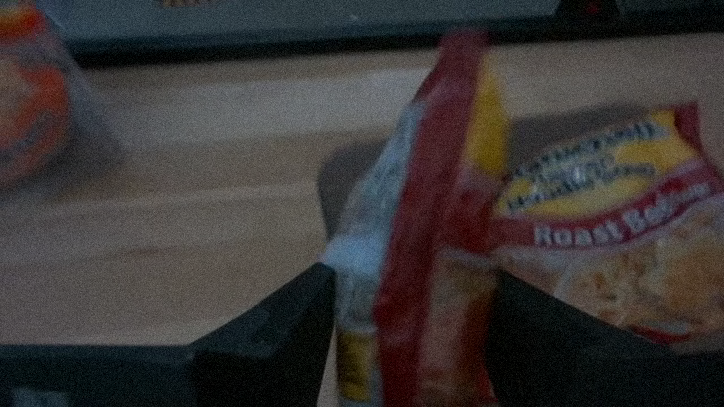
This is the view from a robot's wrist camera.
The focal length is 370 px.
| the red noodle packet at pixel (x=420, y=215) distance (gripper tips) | 0.03 m |
